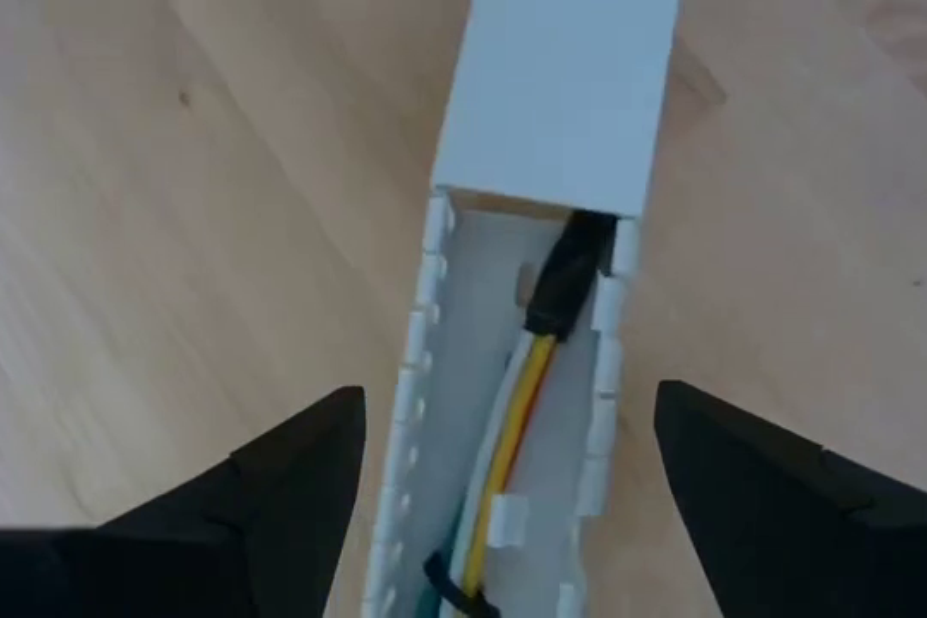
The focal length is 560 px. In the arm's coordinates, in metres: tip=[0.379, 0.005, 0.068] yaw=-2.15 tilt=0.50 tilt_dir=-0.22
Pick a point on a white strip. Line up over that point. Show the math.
White strip: at (484, 454)
Going straight down, the gripper lands at: (527, 401)
Error right in the picture ≈ -0.013 m
Error up in the picture ≈ -0.015 m
Picture right, in the arm's axes = (cos(yaw), sin(yaw)) = (cos(-2.15), sin(-2.15)) = (-0.547, -0.837)
Picture up, in the arm's axes = (-sin(yaw), cos(yaw)) = (0.837, -0.547)
Move = error right × picture right + error up × picture up = -0.013 × (-0.547, -0.837) + (-0.015) × (0.837, -0.547) = (-0.005, 0.019) m
Target = tip + move = (0.379, 0.005) + (-0.005, 0.019) = (0.374, 0.024) m
Length of the move = √((-0.005)² + 0.019²) = 0.01965 m
Lined up before the move (within 0.02 m)? 0.01965 < 0.02, so yes
